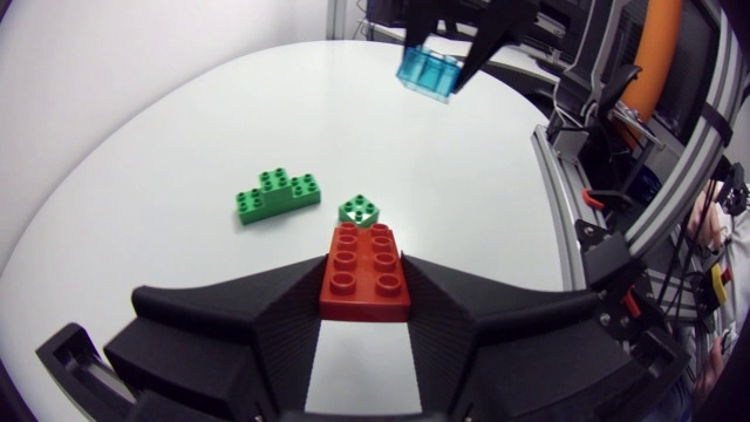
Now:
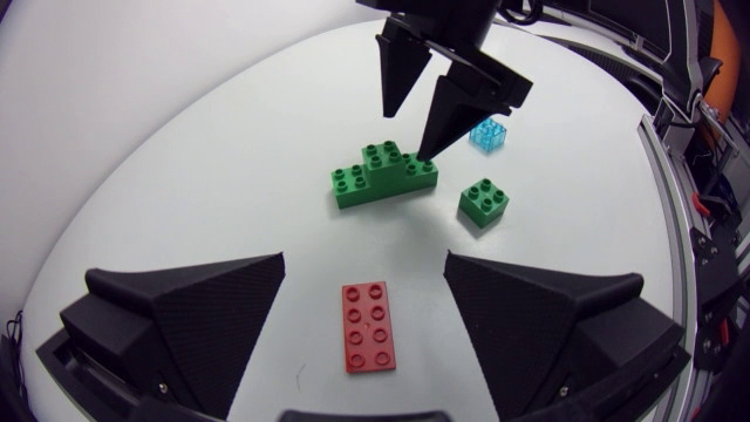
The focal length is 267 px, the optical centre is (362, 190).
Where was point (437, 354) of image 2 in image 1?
[325, 336]
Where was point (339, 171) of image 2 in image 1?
[241, 194]
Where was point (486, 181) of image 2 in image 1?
[360, 196]
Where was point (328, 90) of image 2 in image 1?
[237, 119]
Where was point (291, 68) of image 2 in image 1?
[206, 95]
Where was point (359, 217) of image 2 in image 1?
[258, 231]
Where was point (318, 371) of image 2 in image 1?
hidden
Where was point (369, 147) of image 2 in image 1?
[264, 173]
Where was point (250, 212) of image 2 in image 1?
[172, 231]
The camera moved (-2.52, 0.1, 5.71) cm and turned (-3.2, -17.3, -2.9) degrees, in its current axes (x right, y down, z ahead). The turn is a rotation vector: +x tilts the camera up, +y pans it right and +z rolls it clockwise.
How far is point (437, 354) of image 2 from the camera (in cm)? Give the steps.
Match in image 1: (325, 336)
Lens distortion: too large to triangulate
Depth ~ 14.8 cm
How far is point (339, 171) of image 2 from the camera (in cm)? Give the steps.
Match in image 1: (241, 194)
Lens distortion: too large to triangulate
Depth ~ 24.7 cm
